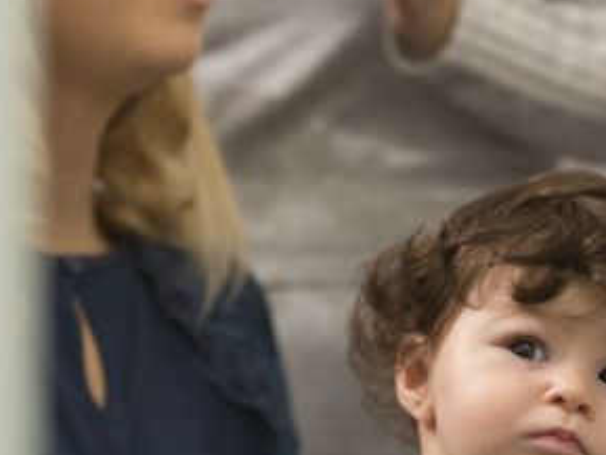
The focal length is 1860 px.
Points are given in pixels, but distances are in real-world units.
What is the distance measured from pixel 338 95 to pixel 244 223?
0.43ft

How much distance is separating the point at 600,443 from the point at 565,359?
0.13 feet

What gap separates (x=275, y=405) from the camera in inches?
47.9

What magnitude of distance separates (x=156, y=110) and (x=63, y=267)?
0.15m

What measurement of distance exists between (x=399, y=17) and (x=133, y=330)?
364mm

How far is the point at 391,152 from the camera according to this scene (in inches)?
56.7

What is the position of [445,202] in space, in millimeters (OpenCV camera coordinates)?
(109, -19, 1431)

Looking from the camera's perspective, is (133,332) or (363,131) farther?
(363,131)

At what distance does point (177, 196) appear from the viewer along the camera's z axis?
4.10 ft

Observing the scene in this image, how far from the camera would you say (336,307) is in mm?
1389

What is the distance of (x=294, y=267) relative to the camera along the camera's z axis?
141cm

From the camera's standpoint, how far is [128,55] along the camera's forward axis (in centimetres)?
115

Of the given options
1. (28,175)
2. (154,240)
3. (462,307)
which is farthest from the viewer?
(154,240)

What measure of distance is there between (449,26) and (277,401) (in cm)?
33

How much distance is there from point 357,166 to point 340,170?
0.04 ft

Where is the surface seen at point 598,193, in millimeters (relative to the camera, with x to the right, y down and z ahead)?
(143, -16, 905)

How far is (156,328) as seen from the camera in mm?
1187

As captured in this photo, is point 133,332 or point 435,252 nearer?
point 435,252

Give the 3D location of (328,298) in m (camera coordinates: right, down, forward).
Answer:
(0.02, 0.05, 1.39)

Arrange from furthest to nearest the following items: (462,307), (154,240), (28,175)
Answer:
(154,240), (28,175), (462,307)

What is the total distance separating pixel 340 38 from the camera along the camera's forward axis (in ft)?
4.69

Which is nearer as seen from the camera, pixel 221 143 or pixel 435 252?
pixel 435 252

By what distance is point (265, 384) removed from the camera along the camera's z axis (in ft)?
4.00
